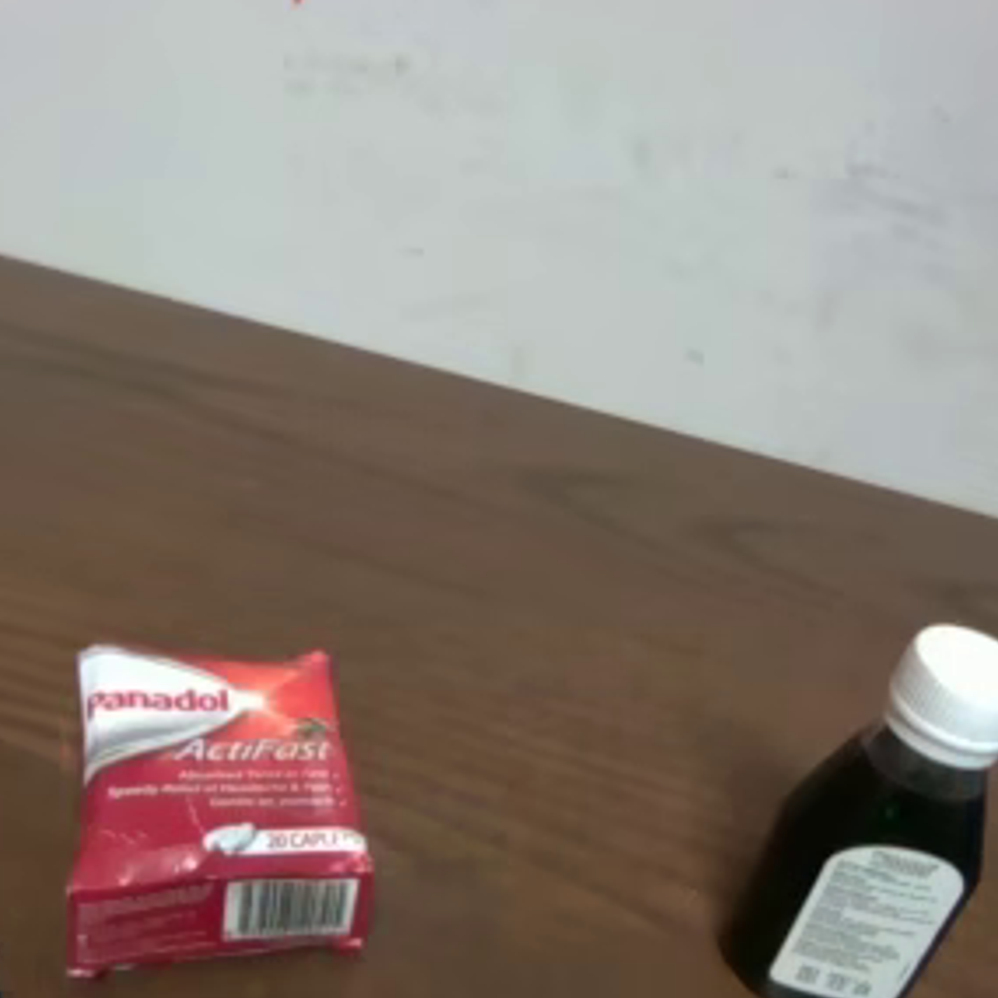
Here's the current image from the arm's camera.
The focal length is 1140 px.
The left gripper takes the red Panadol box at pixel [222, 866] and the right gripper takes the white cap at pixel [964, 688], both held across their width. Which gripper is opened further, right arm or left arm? left arm
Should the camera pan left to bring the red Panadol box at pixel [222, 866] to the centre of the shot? yes
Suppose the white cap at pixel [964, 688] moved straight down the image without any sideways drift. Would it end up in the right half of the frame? yes
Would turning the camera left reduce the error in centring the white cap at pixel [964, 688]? no
